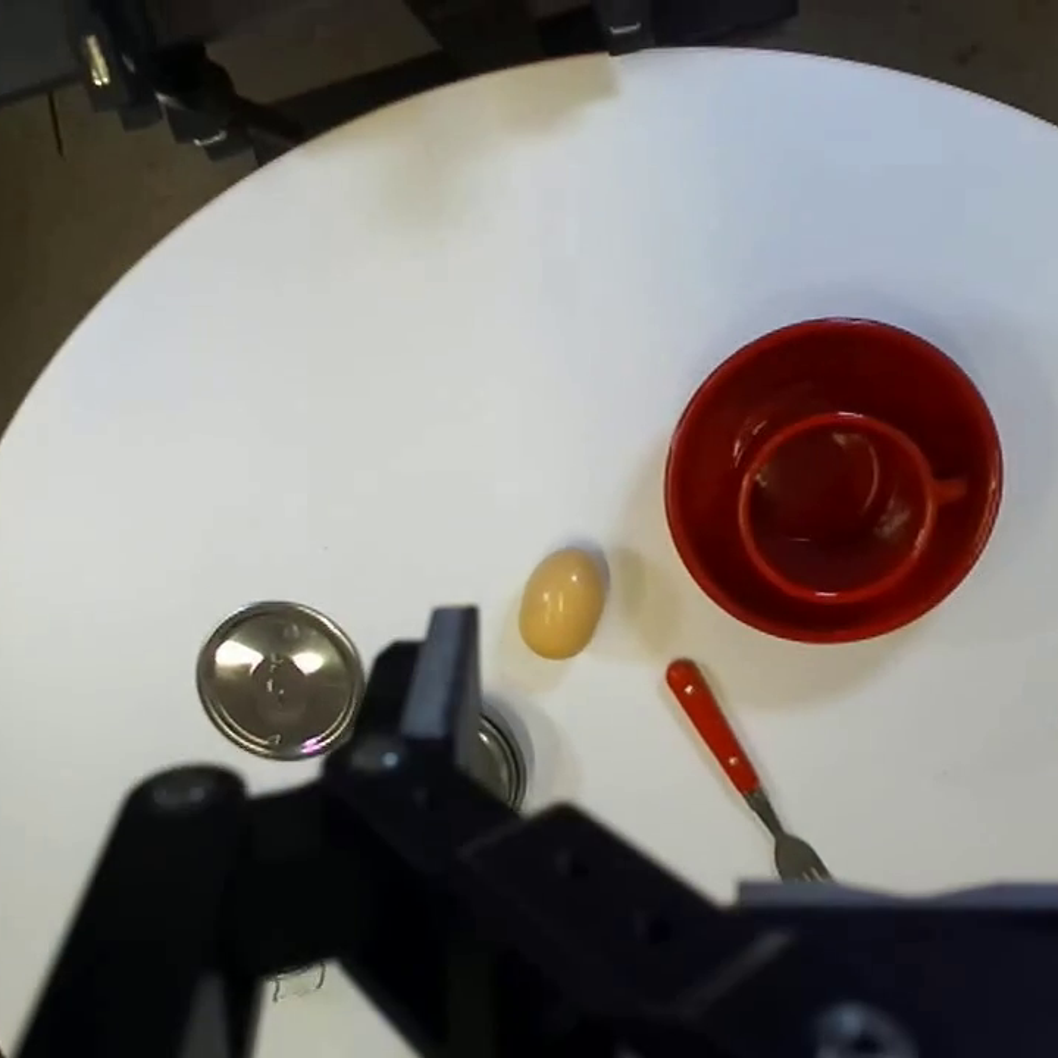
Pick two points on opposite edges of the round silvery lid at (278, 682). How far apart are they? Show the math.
Actual size ≈ 9.5 cm
Edge pixels: (226, 734), (336, 625)
Size in pixels = √((336 - 226)² + (734 - 625)²) = 155 px
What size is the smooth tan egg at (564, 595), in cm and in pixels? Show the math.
Actual size ≈ 6.0 cm
Edge pixels: (544, 657), (579, 550)
Size in pixels = √((579 - 544)² + (657 - 550)²) = 113 px
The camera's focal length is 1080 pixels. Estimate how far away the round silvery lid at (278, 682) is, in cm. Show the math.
Distance = focal length · actual size / size in pixels = 1080 · 9.5 / 155 = 66.2 cm
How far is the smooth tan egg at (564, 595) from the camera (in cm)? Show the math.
Distance = focal length · actual size / size in pixels = 1080 · 6.0 / 113 = 57.3 cm
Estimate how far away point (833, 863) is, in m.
0.64
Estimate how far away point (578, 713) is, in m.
0.62
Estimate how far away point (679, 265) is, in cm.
55.9
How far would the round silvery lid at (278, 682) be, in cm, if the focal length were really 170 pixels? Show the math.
Distance = focal length · actual size / size in pixels = 170 · 9.5 / 155 = 10.4 cm
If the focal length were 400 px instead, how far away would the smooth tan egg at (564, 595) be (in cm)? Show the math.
Distance = focal length · actual size / size in pixels = 400 · 6.0 / 113 = 21.2 cm
